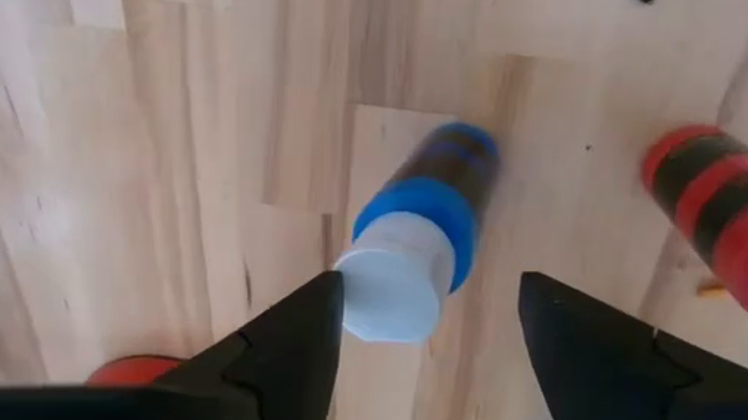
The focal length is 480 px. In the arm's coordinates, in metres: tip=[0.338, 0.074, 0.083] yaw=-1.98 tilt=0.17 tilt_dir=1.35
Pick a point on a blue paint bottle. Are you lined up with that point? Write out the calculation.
Blue paint bottle: at (414, 236)
Spot straight below the gripper: (435, 296)
Offset right in the image ≈ -0.006 m
Offset up in the image ≈ 0.013 m
Image right, in the arm's axes = (cos(yaw), sin(yaw)) = (cos(-1.98), sin(-1.98)) = (-0.398, -0.917)
Image up, in the arm's axes = (-sin(yaw), cos(yaw)) = (0.917, -0.398)
Move = offset right × image right + offset up × image up = -0.006 × (-0.398, -0.917) + 0.013 × (0.917, -0.398) = (0.014, 0.000) m
Goal = tip + move = (0.338, 0.074) + (0.014, 0.000) = (0.352, 0.074) m
Length of the move = √(0.014² + 0.000²) = 0.014 m
Lined up (within 0.02 m)? 0.014 < 0.02, so yes
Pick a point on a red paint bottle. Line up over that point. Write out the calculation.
Red paint bottle: at (741, 236)
Spot straight below the gripper: (435, 296)
Offset right in the image ≈ 0.077 m
Offset up in the image ≈ 0.007 m
Image right, in the arm's axes = (cos(yaw), sin(yaw)) = (cos(-1.98), sin(-1.98)) = (-0.398, -0.917)
Image up, in the arm's axes = (-sin(yaw), cos(yaw)) = (0.917, -0.398)
Move = offset right × image right + offset up × image up = 0.077 × (-0.398, -0.917) + 0.007 × (0.917, -0.398) = (-0.024, -0.073) m
Goal = tip + move = (0.338, 0.074) + (-0.024, -0.073) = (0.314, 0.001) m
Length of the move = √((-0.024)² + (-0.073)²) = 0.077 m
Lined up before the move (within 0.02 m)? 0.077 ≥ 0.02, so no
